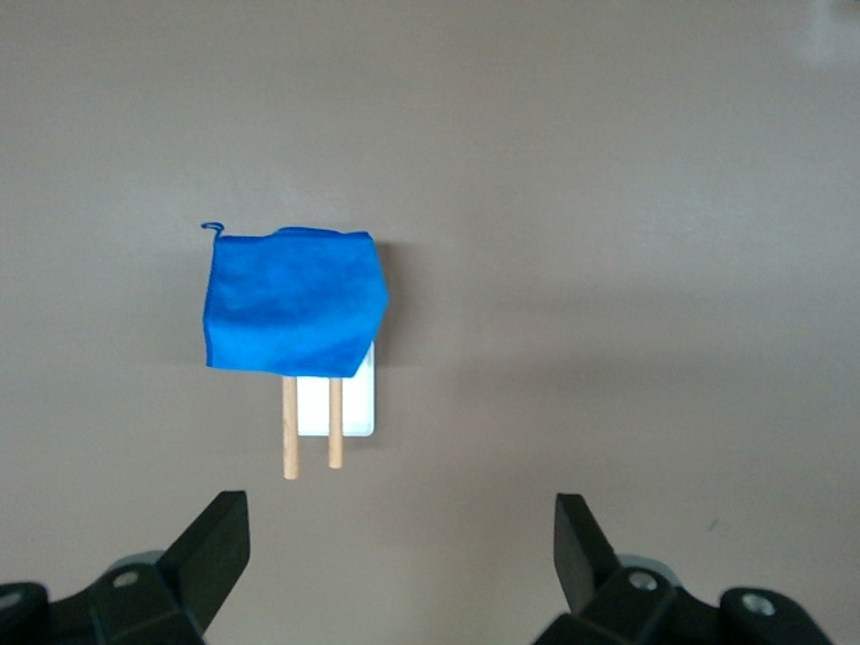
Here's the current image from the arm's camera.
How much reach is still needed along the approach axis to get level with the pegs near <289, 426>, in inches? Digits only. 13.8
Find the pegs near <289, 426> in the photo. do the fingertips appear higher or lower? lower
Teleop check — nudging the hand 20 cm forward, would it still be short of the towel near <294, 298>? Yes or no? yes
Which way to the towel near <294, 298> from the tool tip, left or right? left
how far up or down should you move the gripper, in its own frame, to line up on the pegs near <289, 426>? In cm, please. down: 6.7
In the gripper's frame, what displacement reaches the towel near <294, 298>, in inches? left: 4.6, up: 2.4, forward: 12.6
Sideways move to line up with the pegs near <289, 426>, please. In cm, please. left: 13.5
